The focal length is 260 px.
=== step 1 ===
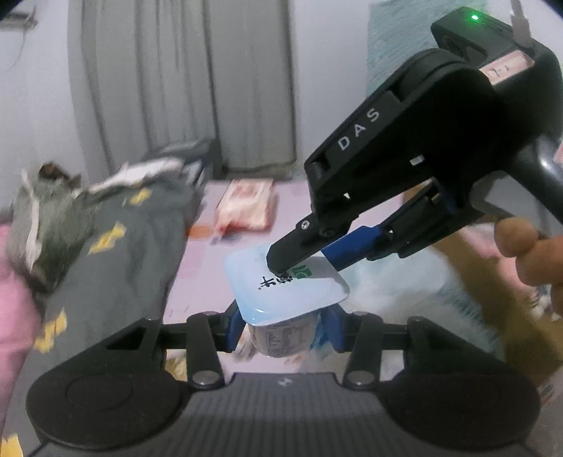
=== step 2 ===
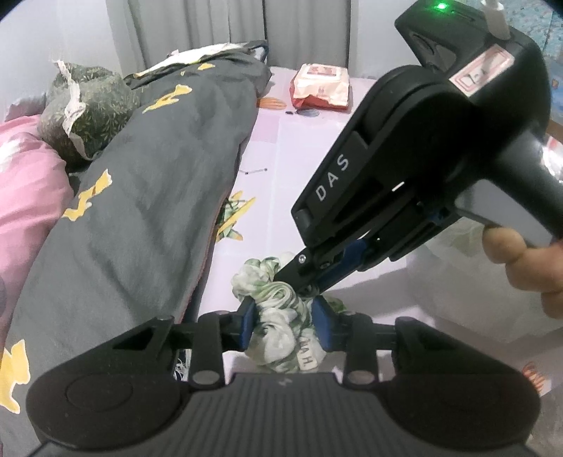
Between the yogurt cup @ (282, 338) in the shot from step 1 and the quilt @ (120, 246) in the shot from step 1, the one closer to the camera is the yogurt cup.
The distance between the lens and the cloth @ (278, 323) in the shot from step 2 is 5.1 inches.
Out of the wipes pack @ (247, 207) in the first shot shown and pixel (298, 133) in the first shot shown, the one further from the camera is pixel (298, 133) in the first shot shown.
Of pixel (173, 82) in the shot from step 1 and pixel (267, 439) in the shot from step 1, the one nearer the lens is pixel (267, 439) in the shot from step 1.
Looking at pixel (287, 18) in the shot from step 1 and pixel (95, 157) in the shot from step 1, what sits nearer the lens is pixel (287, 18) in the shot from step 1.
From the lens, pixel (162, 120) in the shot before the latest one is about 82.9 inches away.
